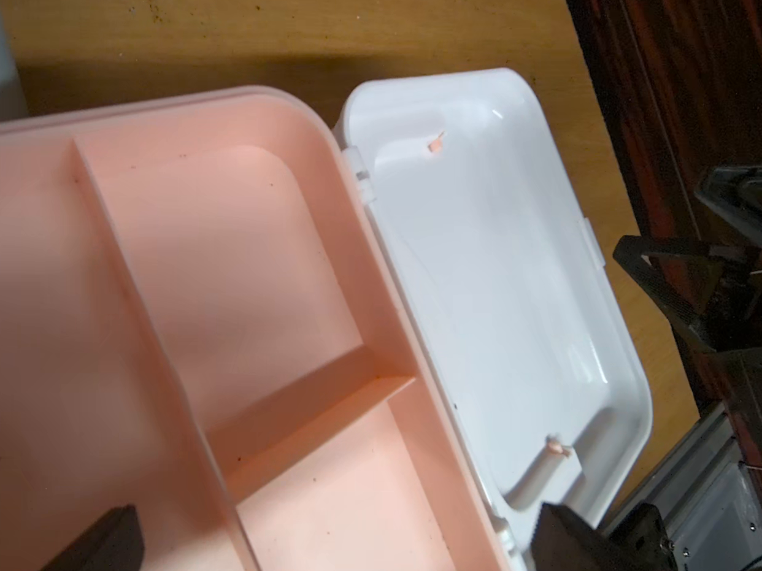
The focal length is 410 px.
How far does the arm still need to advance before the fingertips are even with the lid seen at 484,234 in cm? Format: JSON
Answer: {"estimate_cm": 15.4}
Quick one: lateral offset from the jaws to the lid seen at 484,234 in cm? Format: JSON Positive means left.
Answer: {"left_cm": -8.5}
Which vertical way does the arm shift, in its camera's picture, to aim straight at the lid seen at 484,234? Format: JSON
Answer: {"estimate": "up"}
